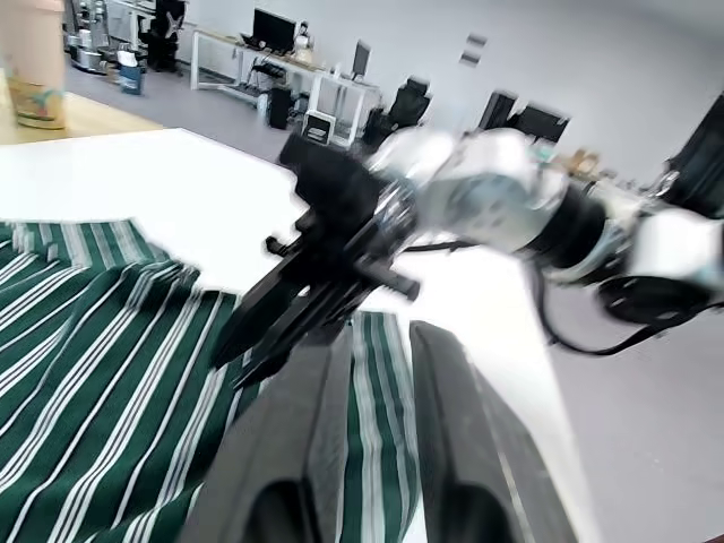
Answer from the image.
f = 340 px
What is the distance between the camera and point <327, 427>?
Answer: about 6.4cm
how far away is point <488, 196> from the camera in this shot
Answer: about 21.6cm
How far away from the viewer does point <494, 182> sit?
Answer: about 21.2cm
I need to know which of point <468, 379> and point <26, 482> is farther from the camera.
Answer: point <26, 482>
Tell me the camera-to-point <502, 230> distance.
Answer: about 23.4cm
